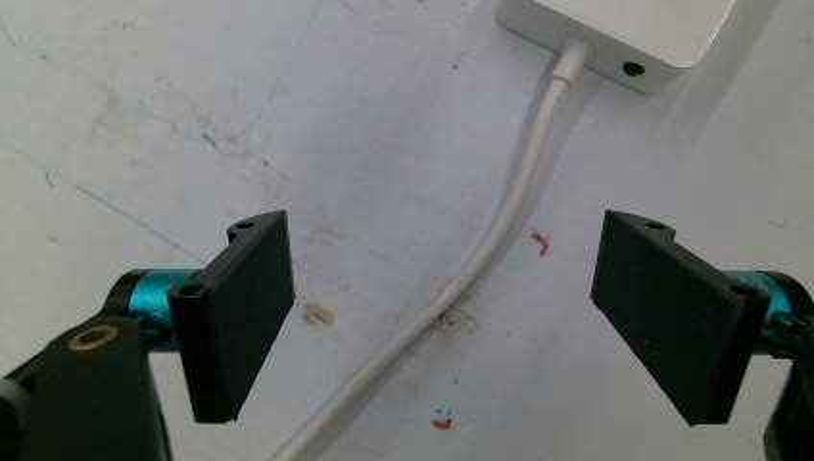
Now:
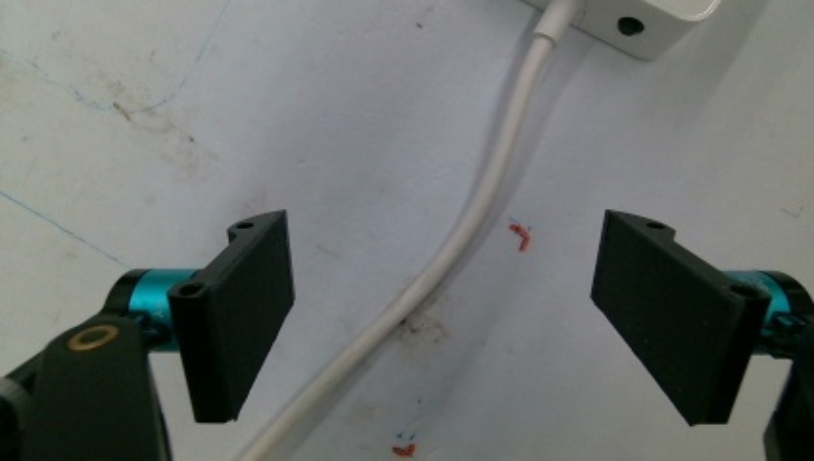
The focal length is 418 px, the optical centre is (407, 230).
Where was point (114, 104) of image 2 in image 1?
[203, 134]
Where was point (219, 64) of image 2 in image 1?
[289, 101]
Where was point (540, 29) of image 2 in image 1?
[557, 72]
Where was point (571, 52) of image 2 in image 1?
[584, 88]
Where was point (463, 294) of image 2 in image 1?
[492, 292]
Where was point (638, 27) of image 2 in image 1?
[639, 70]
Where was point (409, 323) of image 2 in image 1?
[447, 316]
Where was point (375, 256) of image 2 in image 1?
[418, 260]
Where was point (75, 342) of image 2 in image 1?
on the gripper
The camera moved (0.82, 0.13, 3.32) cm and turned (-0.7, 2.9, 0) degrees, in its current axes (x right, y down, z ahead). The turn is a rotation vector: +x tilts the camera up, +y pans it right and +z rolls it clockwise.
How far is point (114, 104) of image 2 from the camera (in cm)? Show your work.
In image 1: (203, 134)
Lens distortion: small
Corrected for the turn = (203, 134) rotated by (0.7, -2.9, 0) degrees = (175, 126)
Shift in x = 175 − 114 = 61 px
Pixels from centre = 175 − 407 = -232 px
Depth = (focal length × move right − pixels from centre × move ahead) / shift = (418 × 0.82 − (-232) × 3.32) / 61 = (342.76 − (-770.24)) / 61 = 1113 / 61 = 18.2 cm
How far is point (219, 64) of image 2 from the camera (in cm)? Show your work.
In image 1: (289, 101)
Lens distortion: small
Corrected for the turn = (289, 101) rotated by (0.7, -2.9, 0) degrees = (265, 93)
Shift in x = 265 − 219 = 46 px
Pixels from centre = 265 − 407 = -142 px
Depth = (focal length × move right − pixels from centre × move ahead) / shift = (418 × 0.82 − (-142) × 3.32) / 46 = (342.76 − (-471.44)) / 46 = 814.2 / 46 = 17.7 cm
